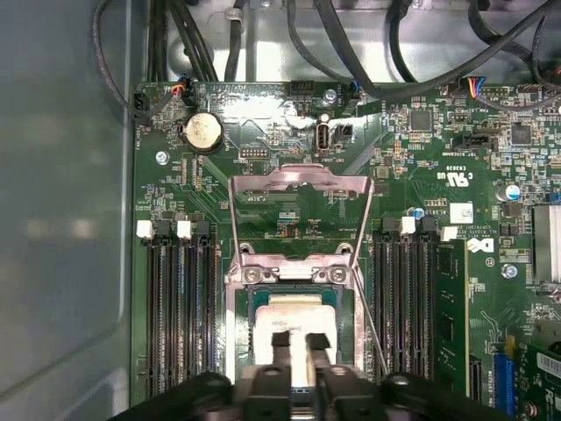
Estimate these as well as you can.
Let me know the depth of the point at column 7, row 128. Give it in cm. about 10.7 cm
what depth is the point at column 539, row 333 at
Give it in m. about 0.168 m
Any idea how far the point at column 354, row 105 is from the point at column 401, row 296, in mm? about 110 mm
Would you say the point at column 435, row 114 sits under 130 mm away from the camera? nope
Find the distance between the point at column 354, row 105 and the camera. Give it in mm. about 198 mm
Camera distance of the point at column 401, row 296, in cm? about 19.2 cm
